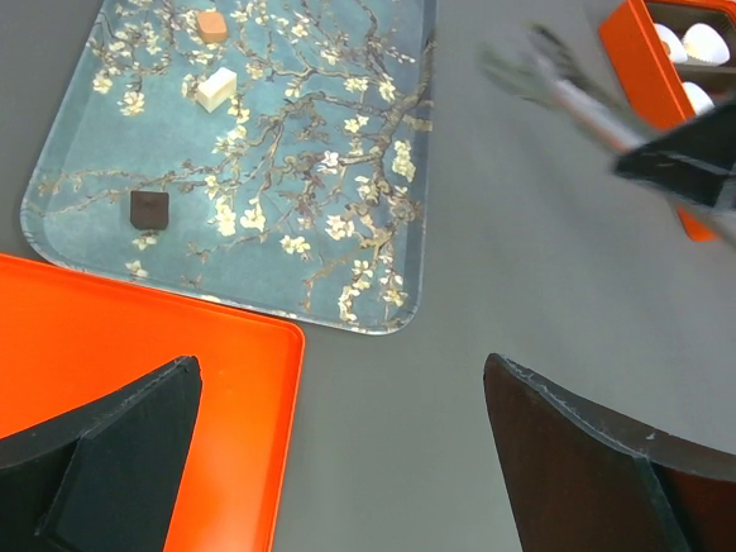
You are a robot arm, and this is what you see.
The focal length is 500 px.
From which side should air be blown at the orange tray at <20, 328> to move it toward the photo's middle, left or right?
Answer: Left.
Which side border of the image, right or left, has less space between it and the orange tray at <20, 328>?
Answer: Left.
